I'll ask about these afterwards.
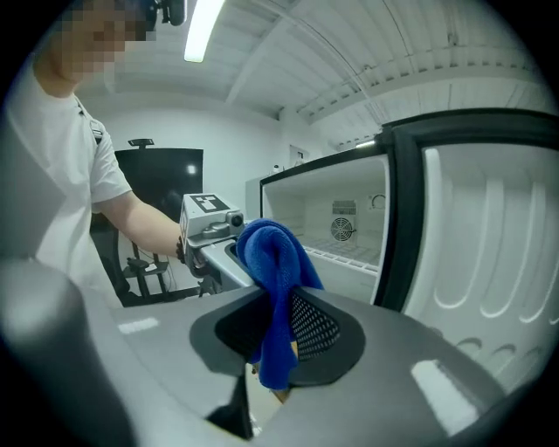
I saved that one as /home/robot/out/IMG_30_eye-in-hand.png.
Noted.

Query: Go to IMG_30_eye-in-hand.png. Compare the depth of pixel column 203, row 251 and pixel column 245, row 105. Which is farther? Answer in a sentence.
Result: I'd go with pixel column 245, row 105.
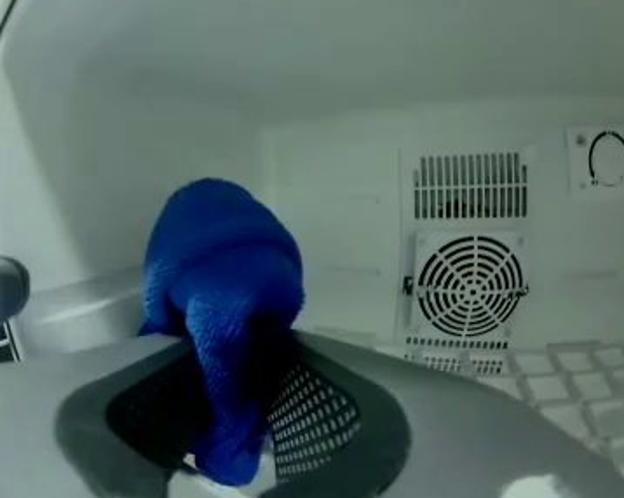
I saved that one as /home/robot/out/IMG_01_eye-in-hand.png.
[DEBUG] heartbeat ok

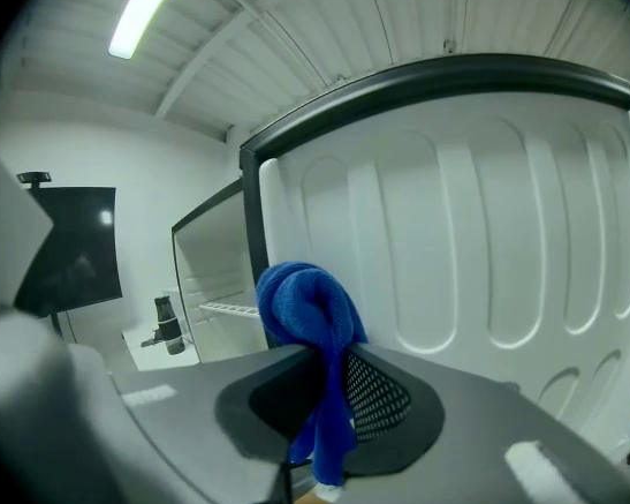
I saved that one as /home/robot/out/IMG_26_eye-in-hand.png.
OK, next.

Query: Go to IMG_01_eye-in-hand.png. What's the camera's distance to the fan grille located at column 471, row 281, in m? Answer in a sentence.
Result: It's 0.197 meters away.
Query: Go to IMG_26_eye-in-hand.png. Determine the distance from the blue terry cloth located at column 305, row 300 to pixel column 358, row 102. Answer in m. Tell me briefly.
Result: Roughly 0.129 meters.
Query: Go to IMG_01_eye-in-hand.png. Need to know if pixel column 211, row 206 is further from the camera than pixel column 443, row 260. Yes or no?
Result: no
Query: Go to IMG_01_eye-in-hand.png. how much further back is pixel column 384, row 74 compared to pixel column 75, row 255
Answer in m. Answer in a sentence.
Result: Depth difference is 0.049 meters.
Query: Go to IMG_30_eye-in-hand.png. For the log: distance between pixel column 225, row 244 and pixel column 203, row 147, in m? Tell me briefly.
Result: Estimated: 1.850 meters.
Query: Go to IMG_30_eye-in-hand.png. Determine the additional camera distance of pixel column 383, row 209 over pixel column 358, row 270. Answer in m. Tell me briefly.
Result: About 0.089 meters further away.
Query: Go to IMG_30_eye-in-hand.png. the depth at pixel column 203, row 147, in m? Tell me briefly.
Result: Looks like 1.429 meters.
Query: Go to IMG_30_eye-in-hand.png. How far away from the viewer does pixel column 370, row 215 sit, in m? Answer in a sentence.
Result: Its depth is about 0.357 meters.
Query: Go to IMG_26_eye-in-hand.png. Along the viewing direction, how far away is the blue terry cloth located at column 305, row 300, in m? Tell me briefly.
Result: 0.080 meters from the camera.
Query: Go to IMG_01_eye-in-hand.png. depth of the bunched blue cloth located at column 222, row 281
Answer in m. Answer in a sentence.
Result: The bunched blue cloth located at column 222, row 281 sits about 0.062 meters away.
